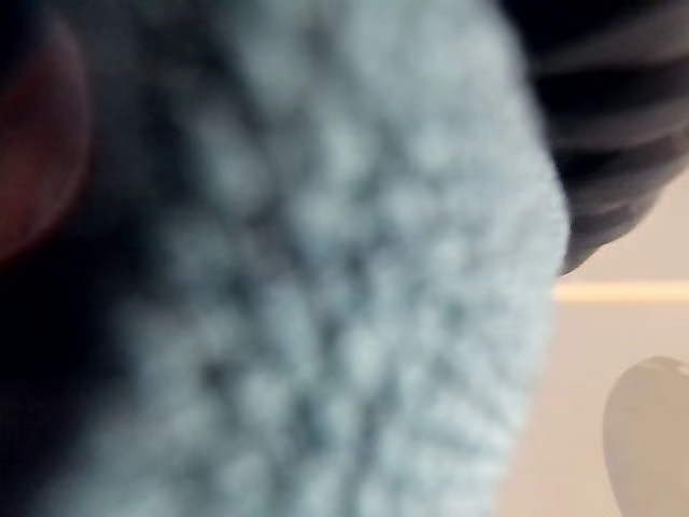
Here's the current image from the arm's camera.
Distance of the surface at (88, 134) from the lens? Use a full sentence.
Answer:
In this image, the depth of the surface at (88, 134) is roughly 3.9 centimeters.
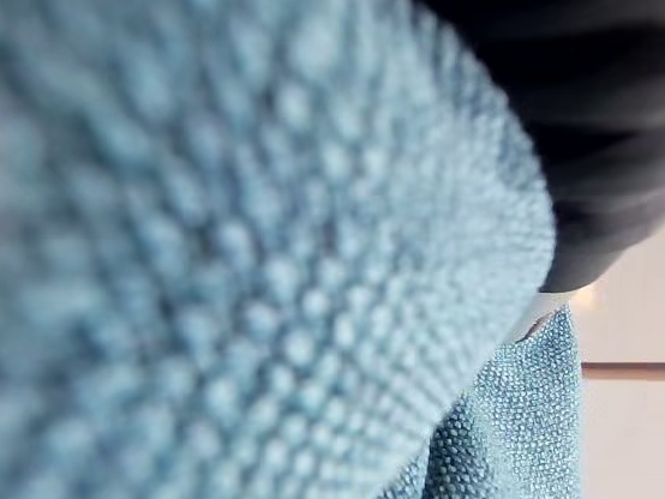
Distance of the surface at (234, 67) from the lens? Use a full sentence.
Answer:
In this image, the depth of the surface at (234, 67) is roughly 4.1 centimeters.
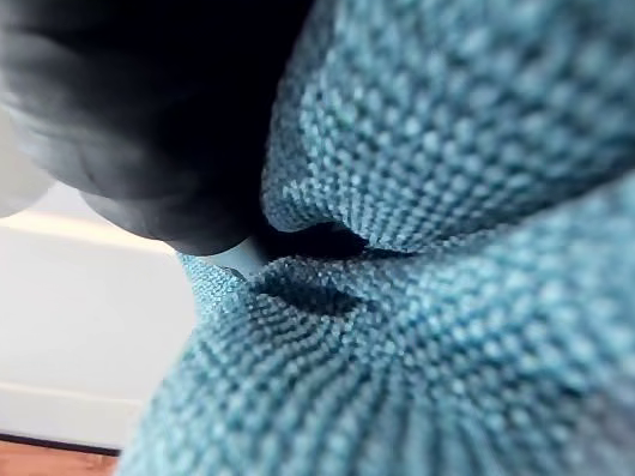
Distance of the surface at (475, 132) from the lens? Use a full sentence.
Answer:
In this image, the depth of the surface at (475, 132) is roughly 4.3 centimeters.
